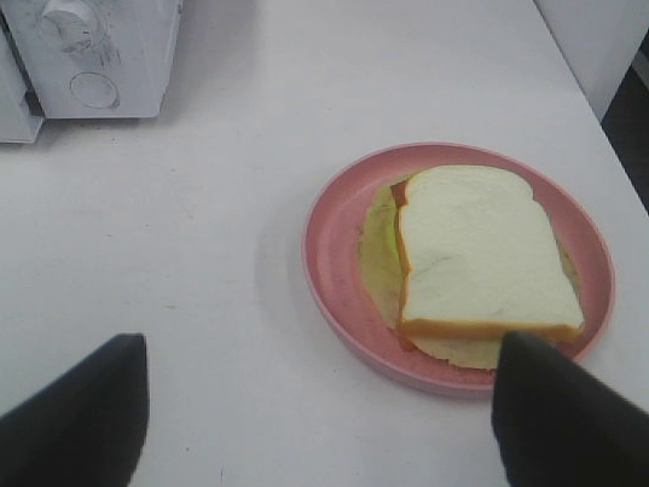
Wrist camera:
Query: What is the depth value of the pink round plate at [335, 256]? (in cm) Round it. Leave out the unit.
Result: 43
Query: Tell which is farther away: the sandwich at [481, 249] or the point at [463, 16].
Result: point at [463, 16]
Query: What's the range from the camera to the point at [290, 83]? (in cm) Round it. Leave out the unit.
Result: 57
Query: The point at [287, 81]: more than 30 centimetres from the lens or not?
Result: Yep
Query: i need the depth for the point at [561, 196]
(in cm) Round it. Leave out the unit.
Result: 44
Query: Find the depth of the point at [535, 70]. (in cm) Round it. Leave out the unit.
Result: 59
